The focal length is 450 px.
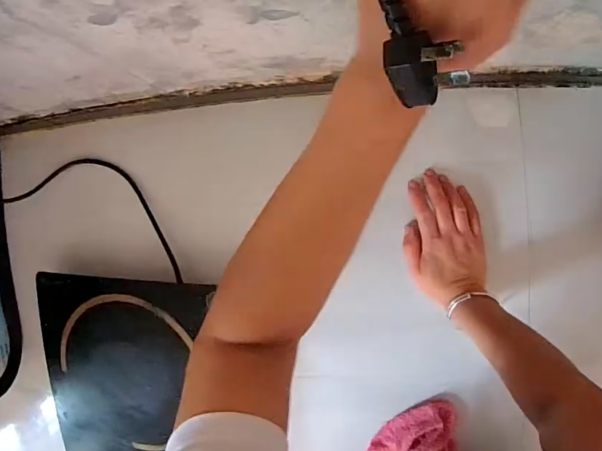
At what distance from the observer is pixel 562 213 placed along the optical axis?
1.713 ft

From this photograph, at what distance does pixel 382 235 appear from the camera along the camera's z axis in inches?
27.31

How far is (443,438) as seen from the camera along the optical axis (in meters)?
0.529

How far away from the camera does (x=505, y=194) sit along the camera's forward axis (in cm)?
52.0

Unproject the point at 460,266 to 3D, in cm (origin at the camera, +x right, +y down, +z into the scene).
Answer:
(18.7, 5.0, 50.3)

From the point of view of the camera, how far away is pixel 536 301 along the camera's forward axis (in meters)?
0.542

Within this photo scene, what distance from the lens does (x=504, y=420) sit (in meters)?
0.558

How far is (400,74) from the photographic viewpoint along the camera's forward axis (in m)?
0.197

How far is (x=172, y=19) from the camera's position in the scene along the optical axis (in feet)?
0.943

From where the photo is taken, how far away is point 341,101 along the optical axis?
0.865ft
